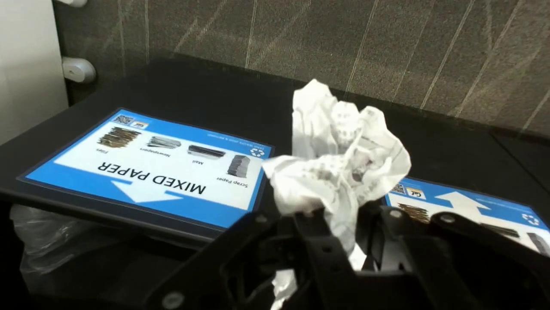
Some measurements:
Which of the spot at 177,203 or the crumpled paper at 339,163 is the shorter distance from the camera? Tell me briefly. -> Looks like the crumpled paper at 339,163.
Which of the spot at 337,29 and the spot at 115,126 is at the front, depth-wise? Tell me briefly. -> The spot at 115,126 is closer to the camera.
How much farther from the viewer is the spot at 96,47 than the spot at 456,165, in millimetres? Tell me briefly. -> My estimate is 325 millimeters.
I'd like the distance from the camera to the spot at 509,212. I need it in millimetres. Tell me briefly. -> About 528 millimeters.
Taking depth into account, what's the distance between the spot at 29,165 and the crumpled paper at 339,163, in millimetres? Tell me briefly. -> ~442 millimeters
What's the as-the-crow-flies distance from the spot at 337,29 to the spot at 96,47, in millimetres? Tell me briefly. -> ~728 millimeters
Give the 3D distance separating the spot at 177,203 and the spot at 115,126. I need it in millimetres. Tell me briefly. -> Around 226 millimeters.
